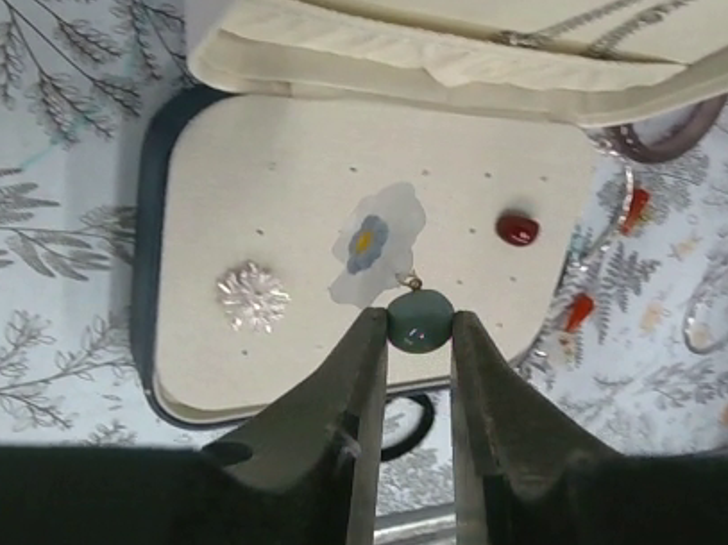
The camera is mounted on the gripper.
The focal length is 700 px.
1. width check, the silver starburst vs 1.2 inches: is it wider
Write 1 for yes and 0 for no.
0
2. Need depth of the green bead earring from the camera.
5.4 inches
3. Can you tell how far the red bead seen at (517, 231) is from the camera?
9.8 inches
